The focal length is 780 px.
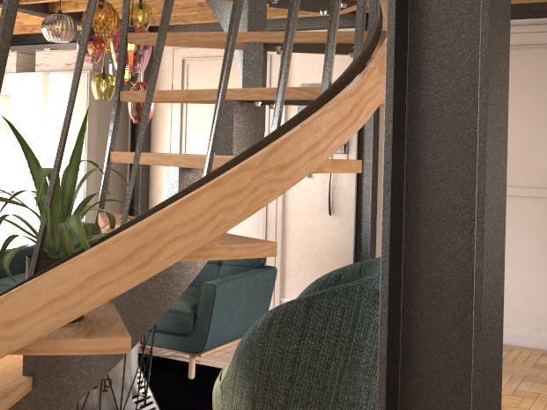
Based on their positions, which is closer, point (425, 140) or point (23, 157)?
point (425, 140)

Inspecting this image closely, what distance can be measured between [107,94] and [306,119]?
2.24 metres

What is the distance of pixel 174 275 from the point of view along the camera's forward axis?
2.50 metres

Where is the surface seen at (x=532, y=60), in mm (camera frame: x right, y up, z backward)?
(1857, 1039, -5560)

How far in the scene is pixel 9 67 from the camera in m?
7.22

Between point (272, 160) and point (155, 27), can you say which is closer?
point (272, 160)

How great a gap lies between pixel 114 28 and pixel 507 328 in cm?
351

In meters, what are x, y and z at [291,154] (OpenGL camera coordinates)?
(0.05, 0.14, -2.13)

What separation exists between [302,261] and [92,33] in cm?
307

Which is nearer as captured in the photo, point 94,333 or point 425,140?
point 425,140

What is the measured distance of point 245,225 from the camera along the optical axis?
674 cm

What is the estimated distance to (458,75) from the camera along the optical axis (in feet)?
3.49

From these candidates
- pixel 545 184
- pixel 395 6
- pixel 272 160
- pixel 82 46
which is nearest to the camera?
pixel 395 6

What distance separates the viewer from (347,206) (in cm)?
630

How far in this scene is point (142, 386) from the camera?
4.49m

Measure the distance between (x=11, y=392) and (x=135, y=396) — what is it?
7.02 feet

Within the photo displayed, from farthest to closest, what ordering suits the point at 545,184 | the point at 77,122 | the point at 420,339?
the point at 77,122 > the point at 545,184 > the point at 420,339

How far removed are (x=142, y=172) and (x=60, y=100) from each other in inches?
38.2

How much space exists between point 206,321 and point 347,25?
2.75 metres

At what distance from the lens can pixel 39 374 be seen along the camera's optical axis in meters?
2.40

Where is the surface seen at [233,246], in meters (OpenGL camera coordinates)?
(-0.10, -0.11, -2.07)

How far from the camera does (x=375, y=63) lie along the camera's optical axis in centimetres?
243

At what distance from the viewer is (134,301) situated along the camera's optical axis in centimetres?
244
